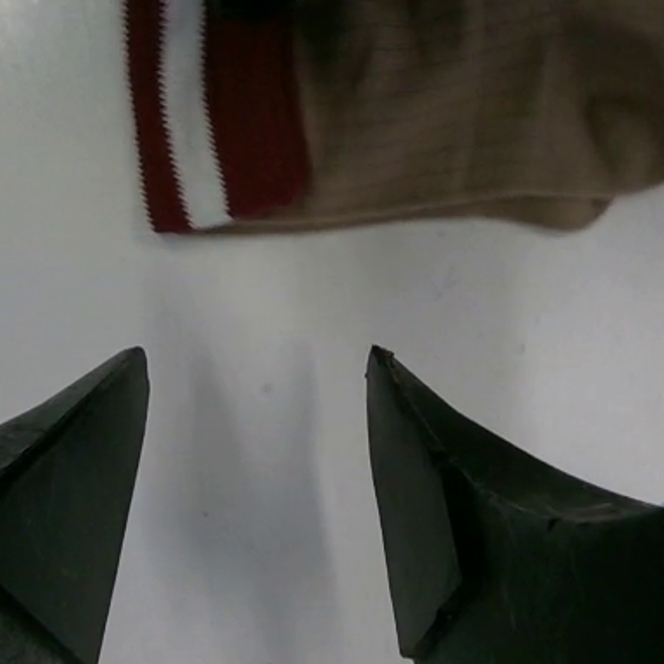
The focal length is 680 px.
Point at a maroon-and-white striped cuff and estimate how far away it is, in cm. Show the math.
Location: (220, 137)
Edges: (129, 72), (293, 51)
Size in the image = sqrt((293 - 129)^2 + (72 - 51)^2) = 165 px
Physical size ≈ 4.1 cm
Distance from the camera = focal length * physical size / size in the image = 680 * 4.1 / 165 = 16.9 cm
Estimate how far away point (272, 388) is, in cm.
20.2
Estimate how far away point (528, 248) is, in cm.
20.3
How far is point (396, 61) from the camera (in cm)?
17.6
